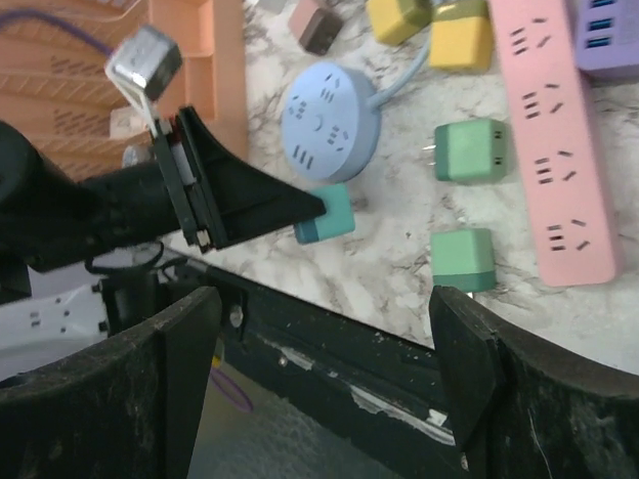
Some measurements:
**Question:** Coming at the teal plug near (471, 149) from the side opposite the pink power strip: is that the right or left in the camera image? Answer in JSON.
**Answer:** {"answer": "left"}

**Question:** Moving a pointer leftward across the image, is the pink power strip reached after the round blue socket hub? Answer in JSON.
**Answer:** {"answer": "no"}

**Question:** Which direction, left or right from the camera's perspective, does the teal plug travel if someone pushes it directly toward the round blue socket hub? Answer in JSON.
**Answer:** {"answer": "left"}

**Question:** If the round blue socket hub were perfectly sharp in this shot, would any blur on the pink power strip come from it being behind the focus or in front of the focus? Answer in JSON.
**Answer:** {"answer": "in front of the focus"}

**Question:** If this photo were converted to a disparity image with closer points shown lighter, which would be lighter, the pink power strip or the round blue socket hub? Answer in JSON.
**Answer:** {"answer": "the pink power strip"}

